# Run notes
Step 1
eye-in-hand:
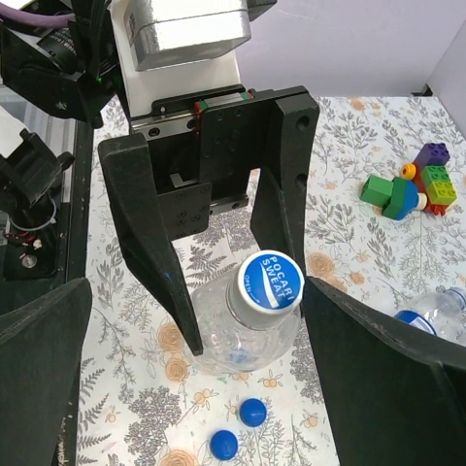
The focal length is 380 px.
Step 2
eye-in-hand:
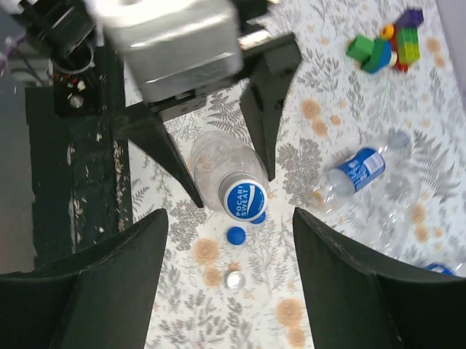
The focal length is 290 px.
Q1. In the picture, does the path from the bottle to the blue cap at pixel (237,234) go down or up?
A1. down

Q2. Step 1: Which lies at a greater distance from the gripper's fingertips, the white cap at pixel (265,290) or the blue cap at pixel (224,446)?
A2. the blue cap

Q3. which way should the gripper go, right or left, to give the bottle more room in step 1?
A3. left

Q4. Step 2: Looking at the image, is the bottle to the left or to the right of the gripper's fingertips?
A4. right

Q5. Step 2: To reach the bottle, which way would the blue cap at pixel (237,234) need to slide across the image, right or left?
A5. right

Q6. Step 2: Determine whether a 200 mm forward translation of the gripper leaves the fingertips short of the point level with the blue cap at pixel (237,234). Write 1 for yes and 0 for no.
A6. 0

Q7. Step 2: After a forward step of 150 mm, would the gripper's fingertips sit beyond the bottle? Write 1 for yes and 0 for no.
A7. 0

